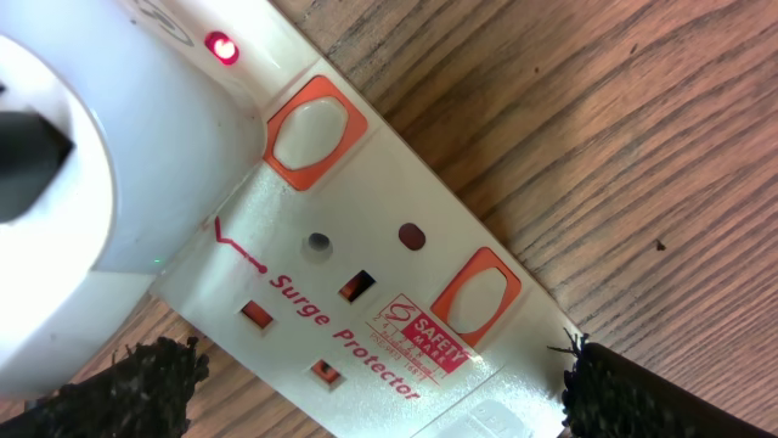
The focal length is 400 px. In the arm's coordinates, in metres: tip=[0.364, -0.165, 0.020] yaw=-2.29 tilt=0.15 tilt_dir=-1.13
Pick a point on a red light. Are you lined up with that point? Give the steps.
Red light: pixel (220, 44)
Where the gripper would land: (384, 361)
Gap right in the image ≈ -0.031 m
Gap up in the image ≈ 0.071 m
Image right, in the arm's axes = (cos(yaw), sin(yaw)) = (cos(-2.29), sin(-2.29)) = (-0.659, -0.752)
Image up, in the arm's axes = (-sin(yaw), cos(yaw)) = (0.752, -0.659)
Move = gap right · image right + gap up · image up = -0.031 · (-0.659, -0.752) + 0.071 · (0.752, -0.659) = (0.074, -0.023) m
New position = tip + move = (0.364, -0.165) + (0.074, -0.023) = (0.438, -0.188) m
Length of the move = √(0.074² + (-0.023)²) = 0.077 m
Lined up (within 0.02 m)? 0.077 ≥ 0.02, so no
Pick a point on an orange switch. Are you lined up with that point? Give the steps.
Orange switch: pixel (477, 297)
Where the gripper would land: (384, 361)
Gap right in the image ≈ 0.022 m
Gap up in the image ≈ 0.016 m
Image right, in the arm's axes = (cos(yaw), sin(yaw)) = (cos(-2.29), sin(-2.29)) = (-0.659, -0.752)
Image up, in the arm's axes = (-sin(yaw), cos(yaw)) = (0.752, -0.659)
Move = gap right · image right + gap up · image up = 0.022 · (-0.659, -0.752) + 0.016 · (0.752, -0.659) = (-0.002, -0.027) m
New position = tip + move = (0.364, -0.165) + (-0.002, -0.027) = (0.362, -0.192) m
Length of the move = √((-0.002)² + (-0.027)²) = 0.027 m
Lined up (within 0.02 m)? 0.027 ≥ 0.02, so no
